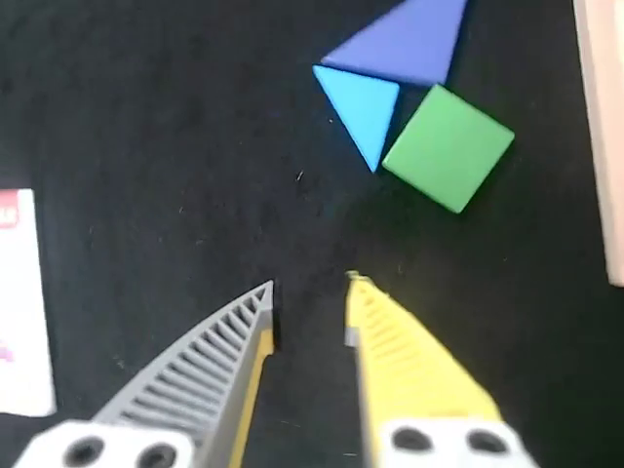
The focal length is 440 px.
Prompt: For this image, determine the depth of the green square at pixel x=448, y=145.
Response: The green square at pixel x=448, y=145 sits about 16.3 cm away.

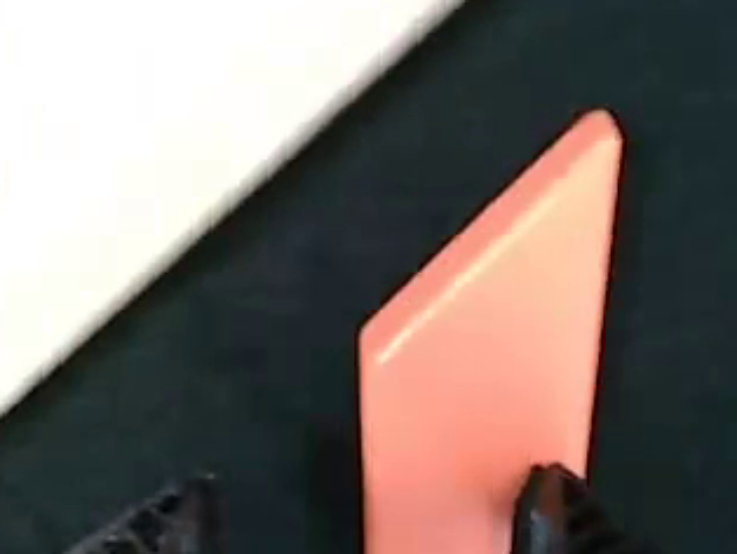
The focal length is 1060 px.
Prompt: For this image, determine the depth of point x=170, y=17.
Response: Point x=170, y=17 sits about 11.1 cm away.

